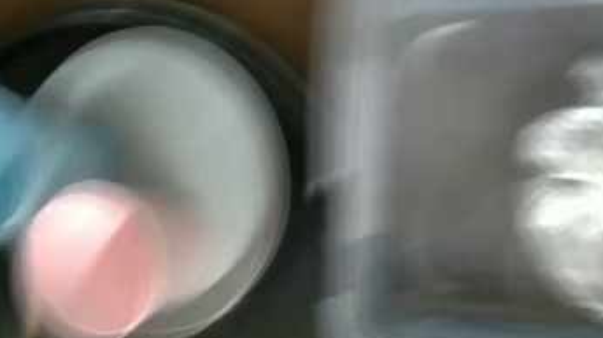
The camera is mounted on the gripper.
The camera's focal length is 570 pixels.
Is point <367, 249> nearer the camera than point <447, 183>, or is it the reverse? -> point <367, 249>
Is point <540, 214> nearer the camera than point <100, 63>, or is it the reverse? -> point <540, 214>
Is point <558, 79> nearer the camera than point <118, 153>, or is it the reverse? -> point <558, 79>
